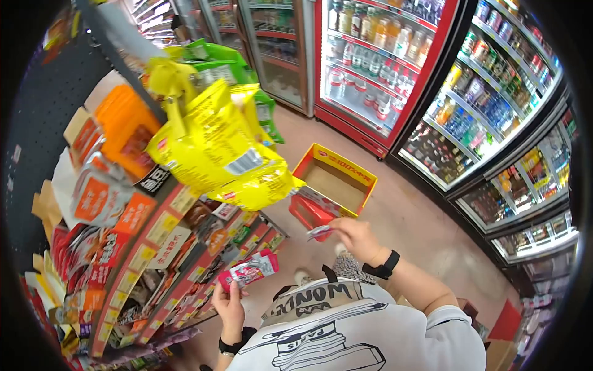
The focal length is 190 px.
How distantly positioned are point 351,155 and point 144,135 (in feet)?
5.205

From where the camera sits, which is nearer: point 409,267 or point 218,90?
point 218,90

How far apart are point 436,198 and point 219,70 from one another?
1.642 m

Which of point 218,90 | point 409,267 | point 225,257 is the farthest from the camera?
point 225,257

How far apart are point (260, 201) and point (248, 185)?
0.035 m

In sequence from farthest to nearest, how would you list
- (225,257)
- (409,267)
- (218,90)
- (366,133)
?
(366,133)
(225,257)
(409,267)
(218,90)

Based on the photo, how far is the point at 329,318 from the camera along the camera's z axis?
22.1cm

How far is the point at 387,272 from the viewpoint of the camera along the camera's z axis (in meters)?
0.330

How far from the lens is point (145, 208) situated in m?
0.201

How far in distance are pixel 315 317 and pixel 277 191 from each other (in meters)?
0.202

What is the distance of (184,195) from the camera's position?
248mm

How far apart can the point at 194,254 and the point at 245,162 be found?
1.246ft

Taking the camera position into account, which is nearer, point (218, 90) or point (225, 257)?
point (218, 90)

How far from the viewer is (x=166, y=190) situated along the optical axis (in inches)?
8.79

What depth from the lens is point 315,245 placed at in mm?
1334

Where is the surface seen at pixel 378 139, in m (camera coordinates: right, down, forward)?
(0.603, -0.337, 1.281)

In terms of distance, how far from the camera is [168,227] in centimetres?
23.9

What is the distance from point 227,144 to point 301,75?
128.2 centimetres

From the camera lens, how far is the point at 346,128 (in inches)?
55.84

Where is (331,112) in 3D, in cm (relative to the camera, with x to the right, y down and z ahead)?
(28.7, -58.9, 143.9)

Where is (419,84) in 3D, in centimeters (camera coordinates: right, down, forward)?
(62.3, -50.5, 70.6)

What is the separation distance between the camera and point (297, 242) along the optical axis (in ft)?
4.253
